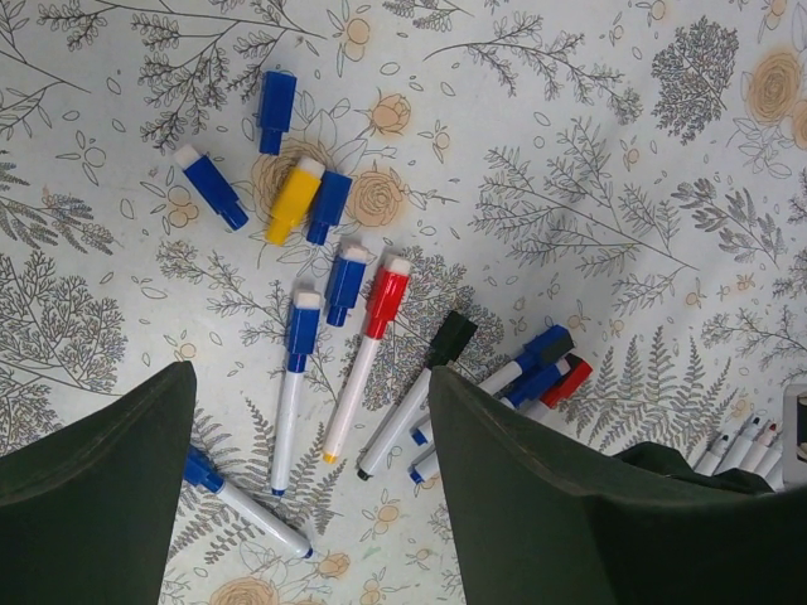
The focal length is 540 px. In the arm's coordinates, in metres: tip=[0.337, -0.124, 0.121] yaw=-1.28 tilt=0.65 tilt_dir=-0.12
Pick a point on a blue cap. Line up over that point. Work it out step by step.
Blue cap: pixel (278, 87)
Spot straight below the gripper: (246, 282)
Gap right in the image ≈ 0.015 m
Gap up in the image ≈ 0.085 m
Image right, in the arm's axes = (cos(yaw), sin(yaw)) = (cos(-1.28), sin(-1.28)) = (0.287, -0.958)
Image up, in the arm's axes = (-sin(yaw), cos(yaw)) = (0.958, 0.287)
Move = gap right × image right + gap up × image up = 0.015 × (0.287, -0.958) + 0.085 × (0.958, 0.287) = (0.086, 0.010) m
Target = tip + move = (0.337, -0.124) + (0.086, 0.010) = (0.423, -0.114) m
Length of the move = √(0.086² + 0.010²) = 0.087 m
Lined up before the move (within 0.02 m)? 0.087 ≥ 0.02, so no
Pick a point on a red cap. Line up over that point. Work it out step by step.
Red cap: pixel (392, 277)
Spot straight below the gripper: (246, 282)
Gap right in the image ≈ 0.069 m
Gap up in the image ≈ 0.001 m
Image right, in the arm's axes = (cos(yaw), sin(yaw)) = (cos(-1.28), sin(-1.28)) = (0.287, -0.958)
Image up, in the arm's axes = (-sin(yaw), cos(yaw)) = (0.958, 0.287)
Move = gap right × image right + gap up × image up = 0.069 × (0.287, -0.958) + 0.001 × (0.958, 0.287) = (0.021, -0.066) m
Target = tip + move = (0.337, -0.124) + (0.021, -0.066) = (0.358, -0.190) m
Length of the move = √(0.021² + (-0.066)²) = 0.069 m
Lined up before the move (within 0.02 m)? 0.069 ≥ 0.02, so no
